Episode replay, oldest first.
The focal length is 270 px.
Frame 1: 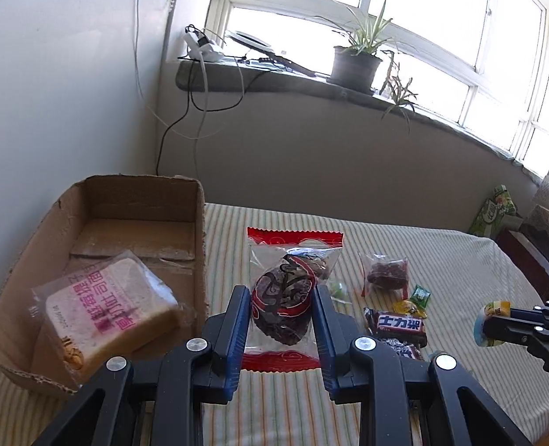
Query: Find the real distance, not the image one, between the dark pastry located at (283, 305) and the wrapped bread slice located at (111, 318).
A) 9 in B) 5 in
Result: B
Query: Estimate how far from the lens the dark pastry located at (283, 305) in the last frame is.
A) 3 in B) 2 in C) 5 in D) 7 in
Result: C
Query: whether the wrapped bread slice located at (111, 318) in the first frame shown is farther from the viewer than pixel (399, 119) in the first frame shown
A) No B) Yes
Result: A
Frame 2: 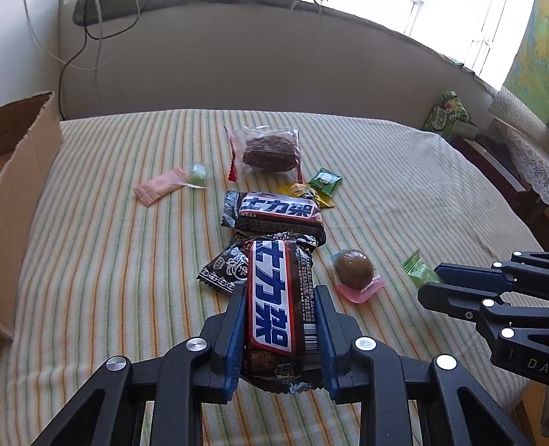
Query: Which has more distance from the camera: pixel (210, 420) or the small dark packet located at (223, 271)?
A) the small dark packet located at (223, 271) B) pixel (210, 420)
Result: A
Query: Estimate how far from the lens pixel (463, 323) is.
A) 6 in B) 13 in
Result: A
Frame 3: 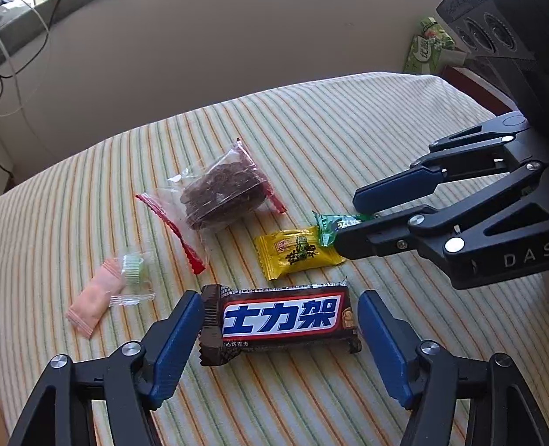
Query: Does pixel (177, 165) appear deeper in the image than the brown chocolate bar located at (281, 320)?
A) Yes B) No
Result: A
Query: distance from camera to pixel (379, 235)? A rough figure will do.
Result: 5 in.
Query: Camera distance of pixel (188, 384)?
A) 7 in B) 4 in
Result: B
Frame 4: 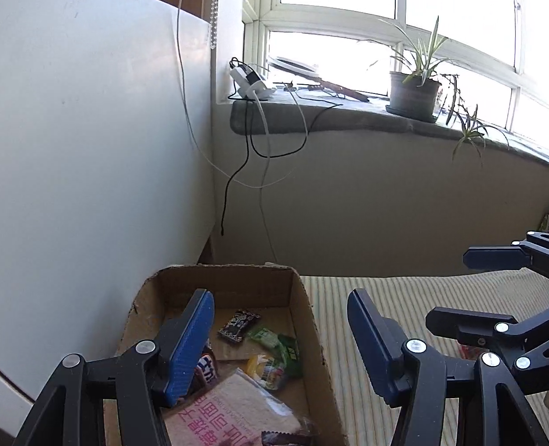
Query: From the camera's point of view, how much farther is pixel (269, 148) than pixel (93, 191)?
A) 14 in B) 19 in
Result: A
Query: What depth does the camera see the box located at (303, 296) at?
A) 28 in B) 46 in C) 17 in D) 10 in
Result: D
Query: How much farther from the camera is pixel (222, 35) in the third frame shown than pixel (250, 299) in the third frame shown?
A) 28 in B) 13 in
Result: B
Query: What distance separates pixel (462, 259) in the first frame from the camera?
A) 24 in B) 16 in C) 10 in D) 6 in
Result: B
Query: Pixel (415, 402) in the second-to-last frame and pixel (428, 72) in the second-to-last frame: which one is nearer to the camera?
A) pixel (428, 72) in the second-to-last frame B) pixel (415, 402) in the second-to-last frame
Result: B
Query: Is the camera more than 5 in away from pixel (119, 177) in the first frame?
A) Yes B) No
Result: A
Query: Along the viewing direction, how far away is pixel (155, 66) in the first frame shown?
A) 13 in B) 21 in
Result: B
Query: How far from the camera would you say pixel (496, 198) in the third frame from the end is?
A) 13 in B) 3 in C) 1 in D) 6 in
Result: A
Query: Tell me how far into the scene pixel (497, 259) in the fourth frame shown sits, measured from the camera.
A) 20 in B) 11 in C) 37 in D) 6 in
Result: D
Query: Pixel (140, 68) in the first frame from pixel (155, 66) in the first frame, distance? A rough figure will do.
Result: 4 in.
